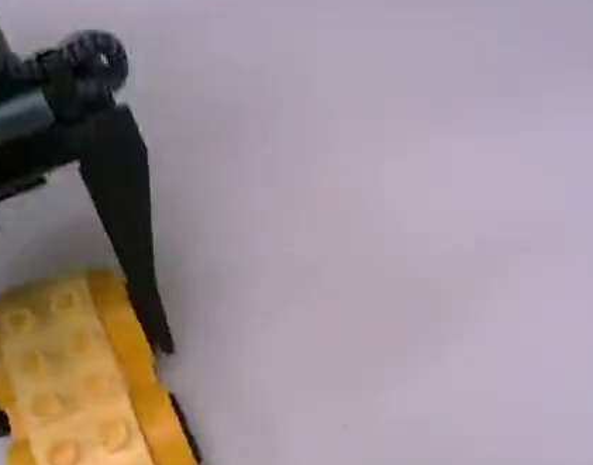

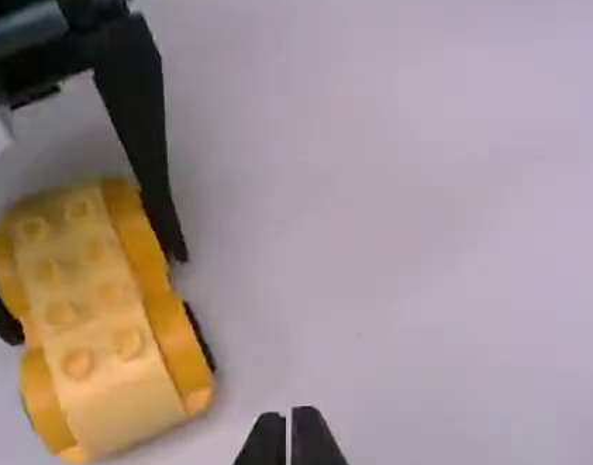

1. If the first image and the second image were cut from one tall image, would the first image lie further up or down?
up
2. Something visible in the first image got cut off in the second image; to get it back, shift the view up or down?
up
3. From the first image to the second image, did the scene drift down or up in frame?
up
